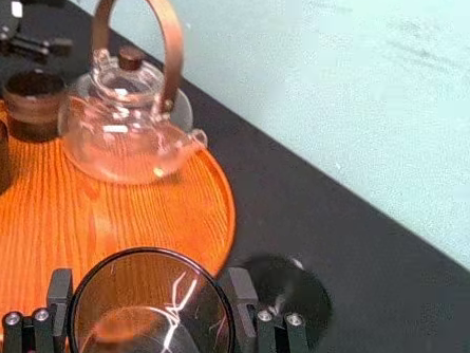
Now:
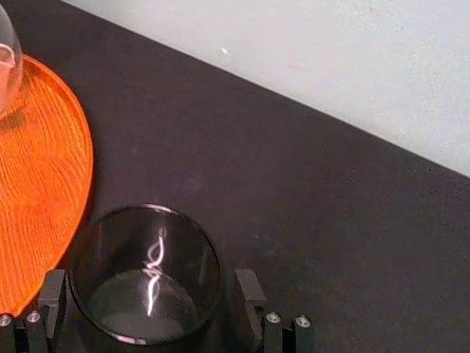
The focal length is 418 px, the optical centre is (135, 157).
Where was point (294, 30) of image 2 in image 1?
[401, 163]
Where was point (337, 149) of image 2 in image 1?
[422, 263]
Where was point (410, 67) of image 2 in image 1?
out of view
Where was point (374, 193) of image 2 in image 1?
[450, 305]
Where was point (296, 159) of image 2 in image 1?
[386, 261]
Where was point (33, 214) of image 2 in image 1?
[187, 246]
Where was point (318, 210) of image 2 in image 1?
[399, 303]
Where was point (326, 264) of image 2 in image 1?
[401, 343]
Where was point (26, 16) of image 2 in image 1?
hidden
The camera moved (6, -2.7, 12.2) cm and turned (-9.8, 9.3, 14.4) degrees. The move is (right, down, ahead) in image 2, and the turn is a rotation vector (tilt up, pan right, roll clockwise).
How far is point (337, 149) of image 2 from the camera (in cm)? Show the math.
In image 1: (422, 263)
Lens distortion: small
With the camera's turn undone = (422, 263) rotated by (9.8, -9.3, -14.4) degrees = (336, 125)
Shift in y = 125 - 149 = -24 px
Pixels from centre = 125 - 157 = -32 px
Depth = (focal length * move down - pixels from centre * move ahead) / shift = (418 * (-2.7) - (-32) * 12.2) / (-24) = (-1128.6 - (-390.4)) / (-24) = -738.2 / (-24) = 30.8 cm
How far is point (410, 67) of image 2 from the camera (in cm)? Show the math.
In image 1: out of view, so can't triangulate
Depth by eye ~ 28.9 cm
